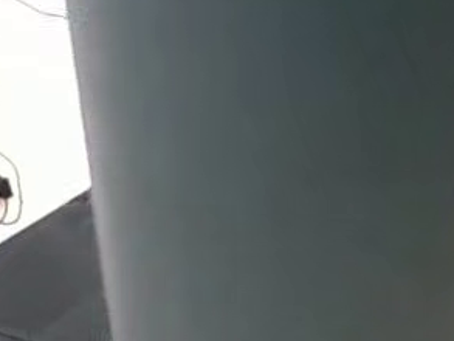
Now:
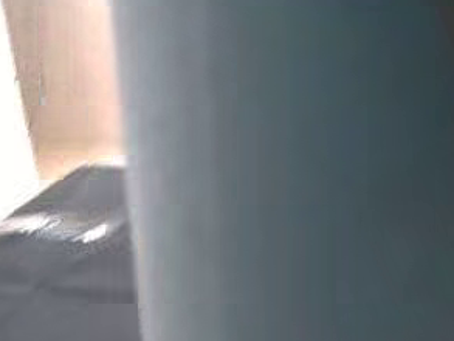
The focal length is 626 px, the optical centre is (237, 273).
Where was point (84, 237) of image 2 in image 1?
hidden
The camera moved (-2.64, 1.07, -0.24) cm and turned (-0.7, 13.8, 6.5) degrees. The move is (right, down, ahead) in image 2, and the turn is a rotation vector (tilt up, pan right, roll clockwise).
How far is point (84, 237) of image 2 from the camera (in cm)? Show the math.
Same point in image 1: hidden, so can't triangulate
Estimated depth ≈ 59.1 cm
